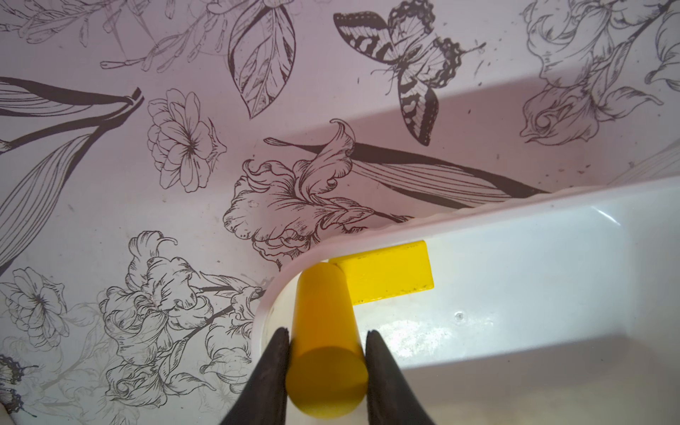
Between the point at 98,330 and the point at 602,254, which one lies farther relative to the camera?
the point at 98,330

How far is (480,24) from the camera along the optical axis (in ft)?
0.49

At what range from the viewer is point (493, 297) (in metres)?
0.17

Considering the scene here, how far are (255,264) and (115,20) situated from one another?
18.2 centimetres

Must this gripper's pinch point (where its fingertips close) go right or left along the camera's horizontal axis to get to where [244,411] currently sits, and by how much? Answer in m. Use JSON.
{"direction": "left", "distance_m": 0.021}

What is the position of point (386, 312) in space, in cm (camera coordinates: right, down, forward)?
(4.2, 7.1, 17.3)

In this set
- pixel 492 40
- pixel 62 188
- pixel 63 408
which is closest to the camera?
pixel 492 40

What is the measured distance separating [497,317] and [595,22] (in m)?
0.18

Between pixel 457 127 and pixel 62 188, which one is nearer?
pixel 457 127

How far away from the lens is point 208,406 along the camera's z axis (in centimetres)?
19.4

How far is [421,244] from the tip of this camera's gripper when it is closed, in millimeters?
73

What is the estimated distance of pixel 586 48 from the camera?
0.15 meters

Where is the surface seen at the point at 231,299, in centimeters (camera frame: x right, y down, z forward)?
(-7.3, 6.5, 18.1)

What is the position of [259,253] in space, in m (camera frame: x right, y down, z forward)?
(-0.051, 0.031, 0.175)

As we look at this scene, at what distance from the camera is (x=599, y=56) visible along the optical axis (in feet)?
0.48

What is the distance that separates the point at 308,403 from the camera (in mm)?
76

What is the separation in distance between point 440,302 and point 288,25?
20.5 centimetres

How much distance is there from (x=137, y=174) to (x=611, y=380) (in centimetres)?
36.4

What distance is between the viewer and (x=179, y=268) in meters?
0.18

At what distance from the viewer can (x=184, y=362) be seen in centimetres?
19.0

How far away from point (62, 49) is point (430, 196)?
0.890ft

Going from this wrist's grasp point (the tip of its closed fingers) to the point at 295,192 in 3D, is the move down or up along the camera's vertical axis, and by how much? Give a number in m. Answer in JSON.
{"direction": "up", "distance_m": 0.061}

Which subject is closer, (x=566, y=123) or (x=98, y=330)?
(x=566, y=123)

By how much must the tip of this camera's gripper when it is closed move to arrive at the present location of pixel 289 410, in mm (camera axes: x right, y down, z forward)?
(-21, 50, 32)

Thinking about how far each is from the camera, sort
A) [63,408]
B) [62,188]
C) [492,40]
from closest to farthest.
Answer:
1. [492,40]
2. [62,188]
3. [63,408]

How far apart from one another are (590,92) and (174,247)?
0.30 m

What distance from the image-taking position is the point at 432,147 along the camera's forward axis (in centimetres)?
15.9
